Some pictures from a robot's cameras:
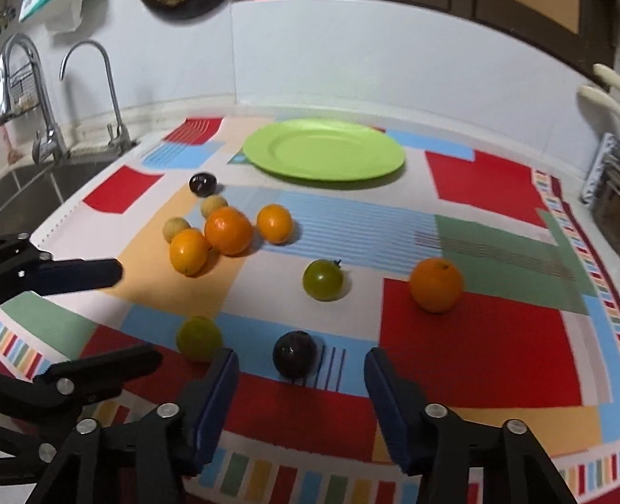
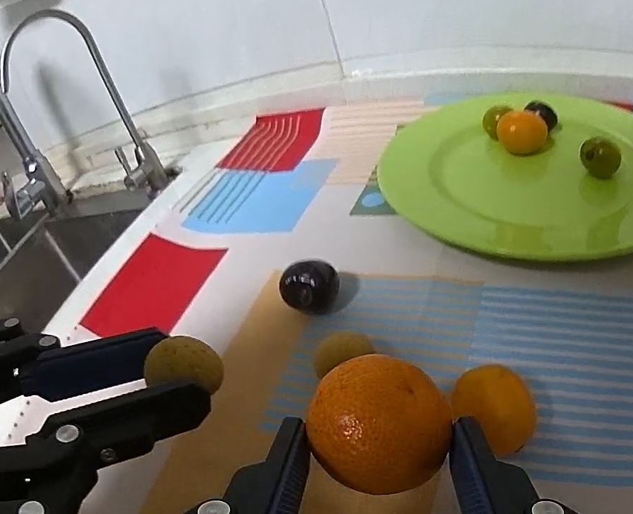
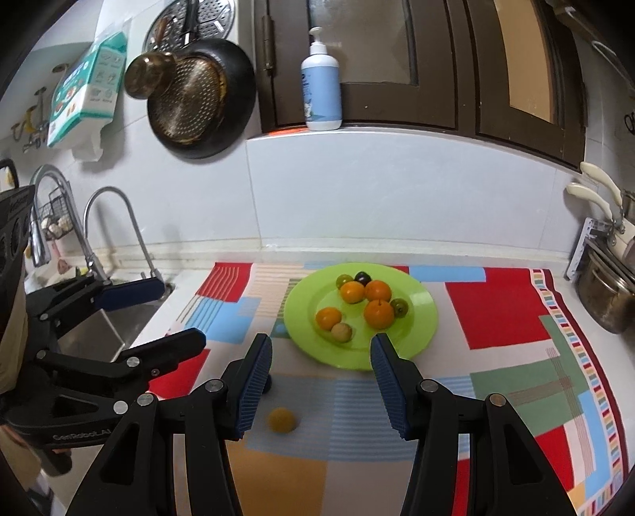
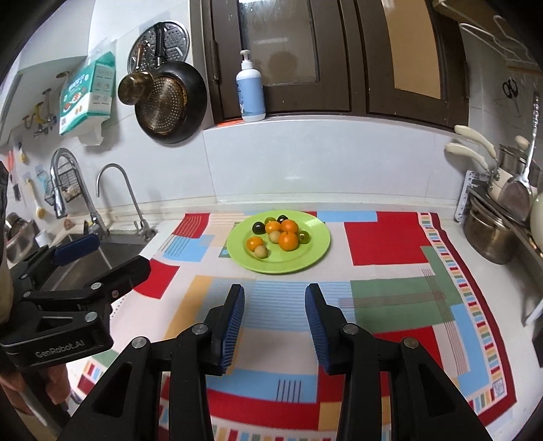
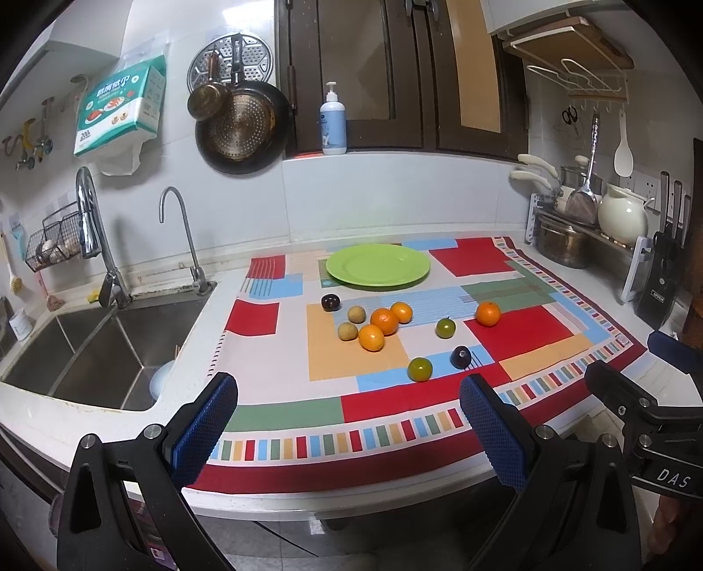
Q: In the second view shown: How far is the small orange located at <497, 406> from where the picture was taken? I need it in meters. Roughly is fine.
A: 0.13 meters
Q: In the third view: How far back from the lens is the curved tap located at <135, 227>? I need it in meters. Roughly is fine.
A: 0.35 meters
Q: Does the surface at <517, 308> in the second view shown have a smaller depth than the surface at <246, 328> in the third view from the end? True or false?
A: True
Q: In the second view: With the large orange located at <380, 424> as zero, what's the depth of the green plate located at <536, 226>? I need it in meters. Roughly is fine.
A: 0.13 meters
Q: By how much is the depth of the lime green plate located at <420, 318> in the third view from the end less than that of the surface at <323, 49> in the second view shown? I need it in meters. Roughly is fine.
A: 0.09 meters
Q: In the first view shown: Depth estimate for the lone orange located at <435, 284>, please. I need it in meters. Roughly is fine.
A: 0.18 meters
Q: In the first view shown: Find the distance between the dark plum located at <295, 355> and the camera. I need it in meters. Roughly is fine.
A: 0.15 meters
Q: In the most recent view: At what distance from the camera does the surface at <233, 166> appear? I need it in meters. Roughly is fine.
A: 0.51 meters
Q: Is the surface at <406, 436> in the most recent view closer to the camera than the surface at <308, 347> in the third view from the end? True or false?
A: True
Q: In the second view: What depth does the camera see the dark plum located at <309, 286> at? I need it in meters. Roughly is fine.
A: 0.22 meters
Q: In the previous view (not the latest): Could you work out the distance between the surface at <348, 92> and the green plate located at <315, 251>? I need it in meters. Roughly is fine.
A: 0.40 meters
